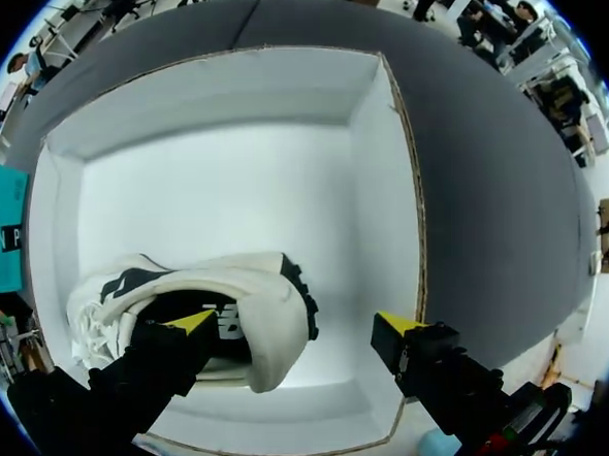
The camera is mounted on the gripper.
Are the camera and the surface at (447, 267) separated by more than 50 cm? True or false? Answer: False
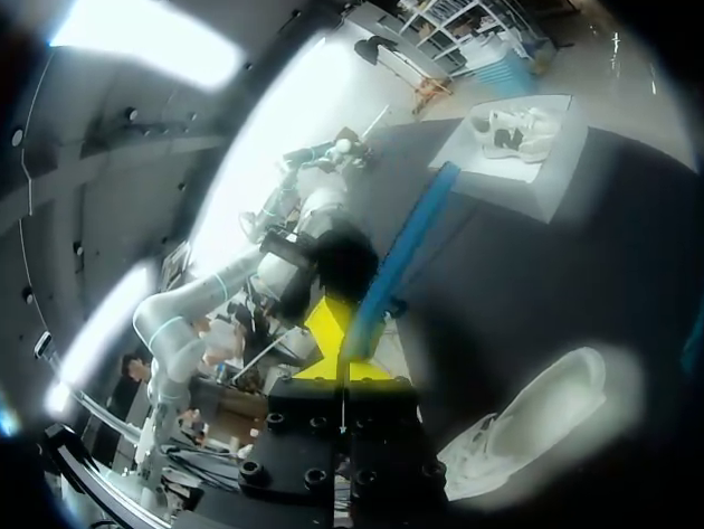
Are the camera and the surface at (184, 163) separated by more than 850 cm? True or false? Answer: False
